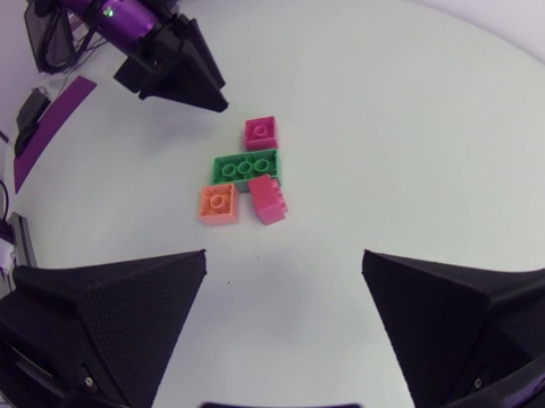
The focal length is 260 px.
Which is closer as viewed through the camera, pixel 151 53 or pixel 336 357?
pixel 151 53

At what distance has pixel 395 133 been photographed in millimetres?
243

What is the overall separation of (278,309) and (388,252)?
0.334ft

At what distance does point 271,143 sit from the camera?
0.249m

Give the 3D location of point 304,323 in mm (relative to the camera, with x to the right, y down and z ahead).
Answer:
(24, 95, 188)

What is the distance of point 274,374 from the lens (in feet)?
0.573

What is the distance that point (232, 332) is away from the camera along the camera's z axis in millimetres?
196

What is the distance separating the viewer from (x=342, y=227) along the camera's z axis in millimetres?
215

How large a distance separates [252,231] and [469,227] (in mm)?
201

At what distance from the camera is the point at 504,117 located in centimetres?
21.9

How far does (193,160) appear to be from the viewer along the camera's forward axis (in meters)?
0.284

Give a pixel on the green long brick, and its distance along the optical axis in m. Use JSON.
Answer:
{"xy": [246, 169], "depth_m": 0.247}

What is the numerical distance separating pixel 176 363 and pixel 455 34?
631mm

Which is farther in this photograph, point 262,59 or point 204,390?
point 262,59

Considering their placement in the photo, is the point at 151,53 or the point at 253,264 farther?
the point at 253,264

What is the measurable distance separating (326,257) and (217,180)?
12.6cm

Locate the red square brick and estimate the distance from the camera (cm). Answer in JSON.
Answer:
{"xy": [261, 132], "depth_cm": 26.1}

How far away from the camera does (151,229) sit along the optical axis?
0.257m

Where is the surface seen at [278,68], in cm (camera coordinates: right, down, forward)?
(0.7, -18.9, 32.7)

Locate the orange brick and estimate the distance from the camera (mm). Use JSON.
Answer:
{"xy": [216, 202], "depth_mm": 233}
